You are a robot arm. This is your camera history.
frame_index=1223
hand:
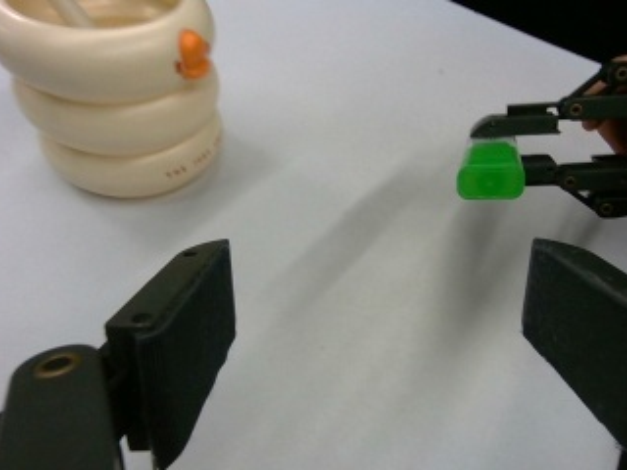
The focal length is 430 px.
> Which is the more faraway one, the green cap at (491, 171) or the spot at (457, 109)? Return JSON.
{"estimate": "spot at (457, 109)"}
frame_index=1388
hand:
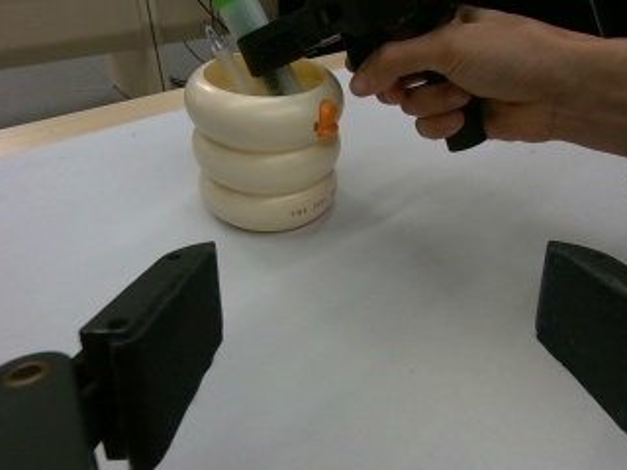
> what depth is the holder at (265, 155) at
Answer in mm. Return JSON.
{"estimate_mm": 265}
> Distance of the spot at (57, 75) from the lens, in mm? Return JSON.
{"estimate_mm": 2188}
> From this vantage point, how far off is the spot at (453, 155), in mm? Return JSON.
{"estimate_mm": 404}
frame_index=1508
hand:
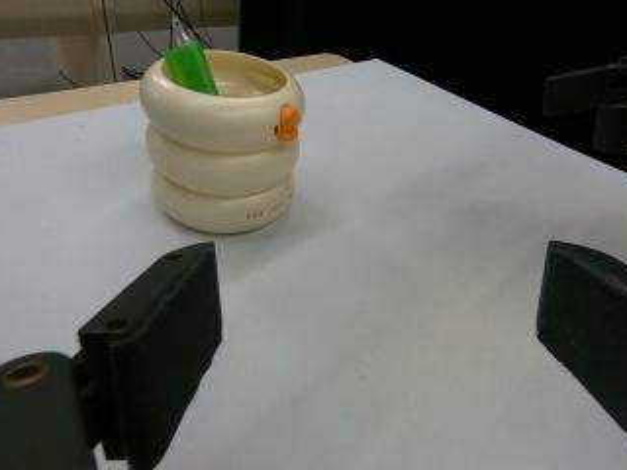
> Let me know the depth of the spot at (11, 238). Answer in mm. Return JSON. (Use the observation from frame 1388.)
{"estimate_mm": 298}
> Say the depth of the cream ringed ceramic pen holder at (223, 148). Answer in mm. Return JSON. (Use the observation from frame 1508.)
{"estimate_mm": 256}
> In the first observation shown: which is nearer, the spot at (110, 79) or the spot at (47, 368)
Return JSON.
{"estimate": "spot at (47, 368)"}
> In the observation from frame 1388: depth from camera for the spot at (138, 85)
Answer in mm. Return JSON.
{"estimate_mm": 1833}
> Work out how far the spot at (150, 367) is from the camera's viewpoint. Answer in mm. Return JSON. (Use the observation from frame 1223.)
{"estimate_mm": 68}
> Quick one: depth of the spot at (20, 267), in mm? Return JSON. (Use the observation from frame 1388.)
{"estimate_mm": 278}
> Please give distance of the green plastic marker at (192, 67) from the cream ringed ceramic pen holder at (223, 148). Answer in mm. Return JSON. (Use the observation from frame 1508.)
{"estimate_mm": 59}
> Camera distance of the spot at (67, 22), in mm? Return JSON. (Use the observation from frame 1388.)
{"estimate_mm": 1433}
